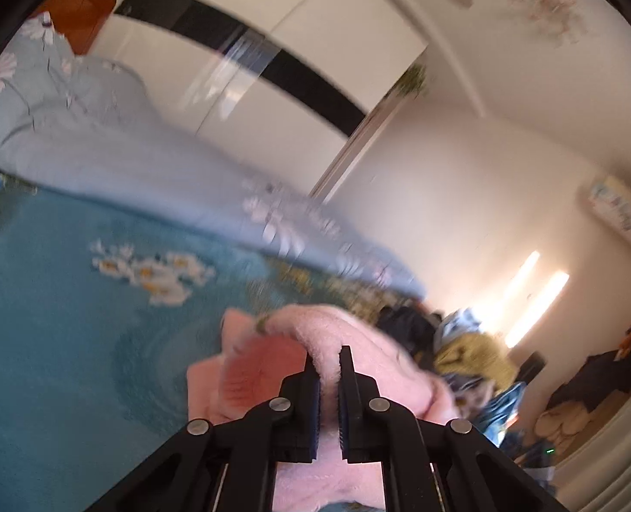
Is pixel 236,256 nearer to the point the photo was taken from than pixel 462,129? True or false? True
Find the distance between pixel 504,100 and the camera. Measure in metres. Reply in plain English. The distance between the lens and pixel 504,100 is 1.73 meters.
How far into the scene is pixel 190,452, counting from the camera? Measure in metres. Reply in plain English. The distance from the camera to pixel 190,452 is 0.05 meters.
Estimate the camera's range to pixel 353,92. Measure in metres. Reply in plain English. The z-distance from the camera to pixel 353,92 is 1.73 meters.
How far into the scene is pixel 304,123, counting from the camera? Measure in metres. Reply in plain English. Measured from the camera, pixel 304,123 is 1.74 meters away.
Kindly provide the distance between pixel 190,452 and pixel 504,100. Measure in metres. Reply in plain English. In the real scene, pixel 190,452 and pixel 504,100 are separated by 2.93 meters, point to point.
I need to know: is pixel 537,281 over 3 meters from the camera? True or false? False
